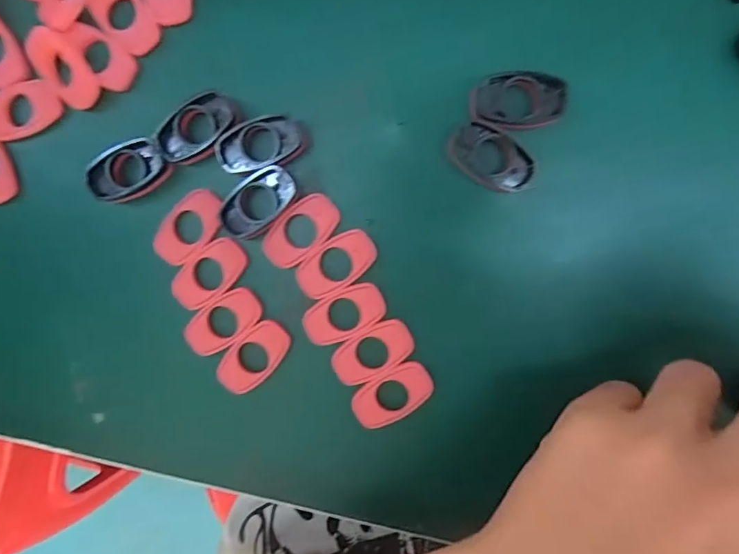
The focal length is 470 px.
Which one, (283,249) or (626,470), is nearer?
(626,470)

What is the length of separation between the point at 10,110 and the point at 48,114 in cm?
1.5

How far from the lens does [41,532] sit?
598 mm

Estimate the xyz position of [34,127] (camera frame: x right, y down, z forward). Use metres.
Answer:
(-0.134, -0.060, 0.184)

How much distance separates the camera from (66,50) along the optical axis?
0.173 m

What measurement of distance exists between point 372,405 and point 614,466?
87mm

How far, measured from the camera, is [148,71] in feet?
0.602

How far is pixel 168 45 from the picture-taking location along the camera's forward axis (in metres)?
0.182

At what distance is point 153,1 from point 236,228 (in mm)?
92

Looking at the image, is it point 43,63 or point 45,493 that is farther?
point 45,493

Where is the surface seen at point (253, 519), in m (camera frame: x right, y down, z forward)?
(-0.077, 0.159, 0.316)

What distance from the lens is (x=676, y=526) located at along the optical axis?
0.124 metres

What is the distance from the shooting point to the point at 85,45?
17.6 centimetres

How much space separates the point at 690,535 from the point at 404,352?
0.322ft

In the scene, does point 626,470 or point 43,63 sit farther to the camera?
point 43,63

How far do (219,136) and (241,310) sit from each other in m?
0.067

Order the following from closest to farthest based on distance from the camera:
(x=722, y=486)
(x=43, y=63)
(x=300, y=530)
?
(x=722, y=486)
(x=43, y=63)
(x=300, y=530)

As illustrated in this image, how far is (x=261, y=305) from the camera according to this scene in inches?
7.48

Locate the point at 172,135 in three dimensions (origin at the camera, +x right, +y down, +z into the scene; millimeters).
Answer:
(-75, -54, 175)

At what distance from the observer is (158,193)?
0.618ft

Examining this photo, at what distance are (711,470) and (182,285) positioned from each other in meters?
0.178

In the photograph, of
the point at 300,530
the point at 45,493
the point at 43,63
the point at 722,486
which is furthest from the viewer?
the point at 45,493

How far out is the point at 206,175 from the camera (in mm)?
187
